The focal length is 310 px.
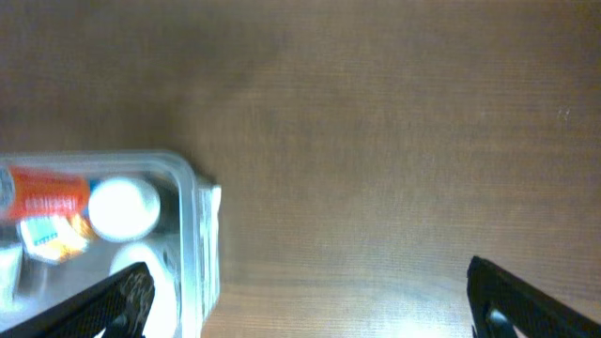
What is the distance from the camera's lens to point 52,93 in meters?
0.279

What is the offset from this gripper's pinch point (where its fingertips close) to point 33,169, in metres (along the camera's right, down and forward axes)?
(-0.142, -0.034, 0.067)

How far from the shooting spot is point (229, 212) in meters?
0.272

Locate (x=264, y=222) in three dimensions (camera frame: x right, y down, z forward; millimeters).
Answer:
(-30, 48, 272)

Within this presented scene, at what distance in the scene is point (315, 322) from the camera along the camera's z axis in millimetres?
266

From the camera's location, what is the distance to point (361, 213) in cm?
27.3

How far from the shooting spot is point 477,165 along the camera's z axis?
0.276 m

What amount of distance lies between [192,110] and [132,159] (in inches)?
4.55

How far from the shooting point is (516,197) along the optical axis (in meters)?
0.274

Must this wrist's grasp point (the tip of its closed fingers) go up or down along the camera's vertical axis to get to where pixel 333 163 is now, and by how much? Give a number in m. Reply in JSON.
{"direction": "up", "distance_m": 0.039}

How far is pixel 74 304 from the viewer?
65 millimetres

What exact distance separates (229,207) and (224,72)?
124mm

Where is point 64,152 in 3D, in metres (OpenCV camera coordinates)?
(-0.213, -0.014, 0.275)

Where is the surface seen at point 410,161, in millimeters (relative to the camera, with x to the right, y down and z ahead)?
(102, -6, 276)

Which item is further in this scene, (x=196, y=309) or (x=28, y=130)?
(x=28, y=130)

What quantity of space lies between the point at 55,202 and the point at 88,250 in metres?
0.122

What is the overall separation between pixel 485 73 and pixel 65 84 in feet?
1.280

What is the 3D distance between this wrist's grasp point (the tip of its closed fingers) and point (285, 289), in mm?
188

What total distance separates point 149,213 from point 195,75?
6.30 inches

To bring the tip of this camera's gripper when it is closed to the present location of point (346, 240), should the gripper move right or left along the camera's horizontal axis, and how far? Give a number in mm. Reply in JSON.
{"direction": "right", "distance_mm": 44}

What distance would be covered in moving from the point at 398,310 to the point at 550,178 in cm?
18.3

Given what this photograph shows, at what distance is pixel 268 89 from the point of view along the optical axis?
28.0cm

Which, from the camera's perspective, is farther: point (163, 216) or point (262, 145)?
point (262, 145)

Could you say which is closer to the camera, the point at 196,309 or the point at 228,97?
the point at 196,309

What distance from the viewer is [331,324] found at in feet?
0.873
